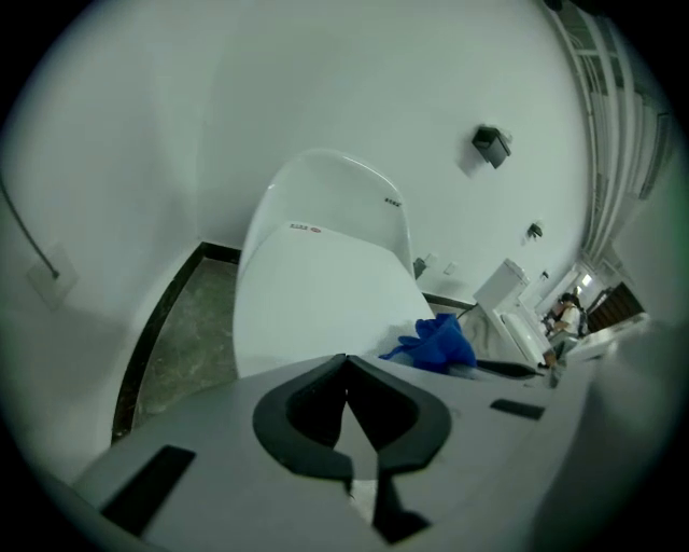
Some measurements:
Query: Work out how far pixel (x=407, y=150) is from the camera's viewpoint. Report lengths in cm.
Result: It's roughly 53.9cm from the lens.
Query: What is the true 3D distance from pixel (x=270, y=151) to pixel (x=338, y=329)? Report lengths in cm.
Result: Estimated: 63.7cm.
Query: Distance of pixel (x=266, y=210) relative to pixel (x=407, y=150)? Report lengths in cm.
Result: Just about 61.4cm.
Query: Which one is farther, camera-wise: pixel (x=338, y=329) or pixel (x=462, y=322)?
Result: Pixel (x=462, y=322) sits farther back.
